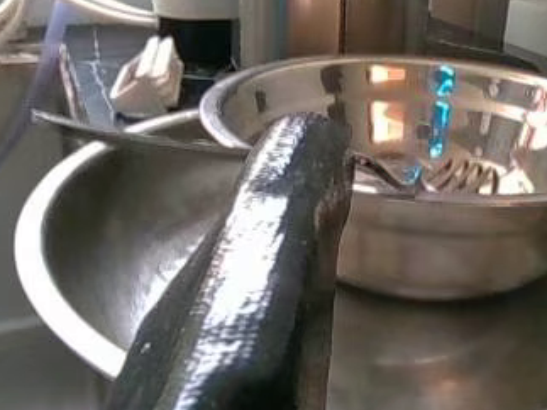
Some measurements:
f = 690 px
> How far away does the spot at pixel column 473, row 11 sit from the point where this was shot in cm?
68.5 cm.
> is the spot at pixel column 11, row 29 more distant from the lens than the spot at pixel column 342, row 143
Yep.
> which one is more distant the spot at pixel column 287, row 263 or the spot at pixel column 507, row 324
The spot at pixel column 507, row 324.
